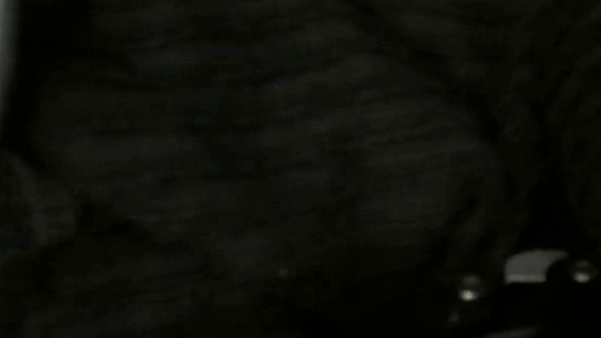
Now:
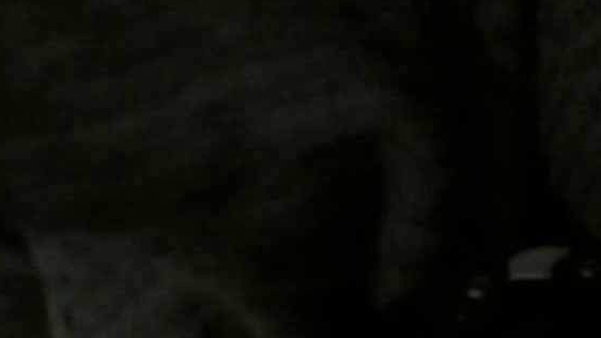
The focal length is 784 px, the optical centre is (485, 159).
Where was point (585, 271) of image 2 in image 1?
on the gripper
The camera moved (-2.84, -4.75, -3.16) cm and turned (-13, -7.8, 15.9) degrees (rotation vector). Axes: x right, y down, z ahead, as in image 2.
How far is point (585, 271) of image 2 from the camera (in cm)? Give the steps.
Same point in image 1: it moves with the camera, so can't triangulate
Estimated depth ≈ 12.7 cm
